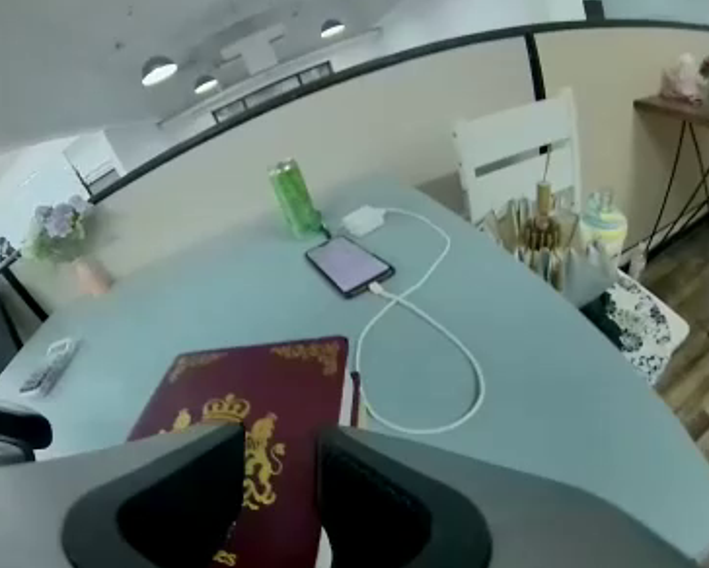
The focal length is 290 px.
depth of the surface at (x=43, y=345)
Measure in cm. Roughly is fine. 51 centimetres
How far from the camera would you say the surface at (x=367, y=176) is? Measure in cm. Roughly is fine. 75 centimetres
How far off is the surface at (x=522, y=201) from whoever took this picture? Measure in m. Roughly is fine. 0.69 metres
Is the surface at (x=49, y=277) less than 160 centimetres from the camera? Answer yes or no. yes
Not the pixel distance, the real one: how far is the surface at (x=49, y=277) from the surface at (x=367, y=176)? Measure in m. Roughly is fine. 1.07 metres
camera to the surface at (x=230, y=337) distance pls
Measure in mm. 369 millimetres
